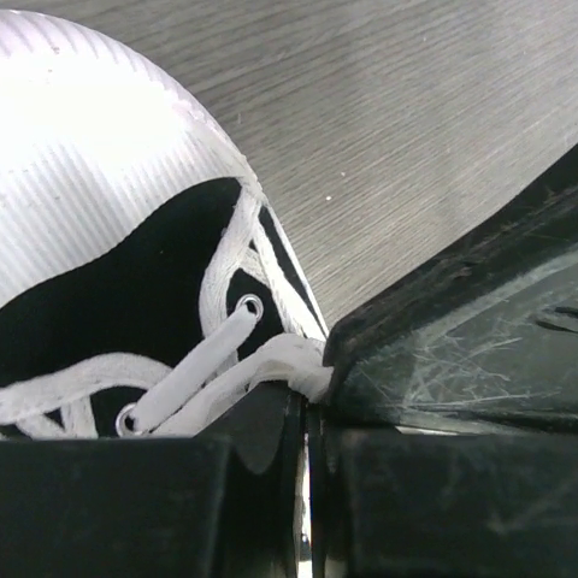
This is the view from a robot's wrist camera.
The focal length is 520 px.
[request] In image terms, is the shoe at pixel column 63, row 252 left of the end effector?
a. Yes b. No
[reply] a
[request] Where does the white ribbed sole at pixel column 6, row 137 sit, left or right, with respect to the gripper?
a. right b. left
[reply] b
